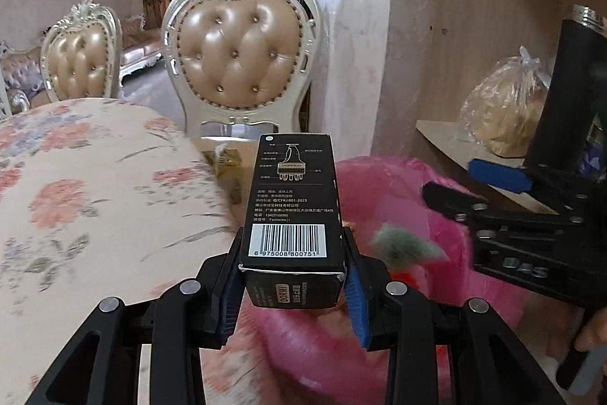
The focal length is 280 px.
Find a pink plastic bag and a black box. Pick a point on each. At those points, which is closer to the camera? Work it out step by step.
Pink plastic bag: pixel (318, 348), depth ≈ 12.6 cm
Black box: pixel (293, 249), depth ≈ 9.5 cm
Compare the depths: 9.5 < 12.6
Answer: black box
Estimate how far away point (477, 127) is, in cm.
30.6
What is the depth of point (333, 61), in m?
0.747
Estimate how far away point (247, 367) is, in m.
0.132
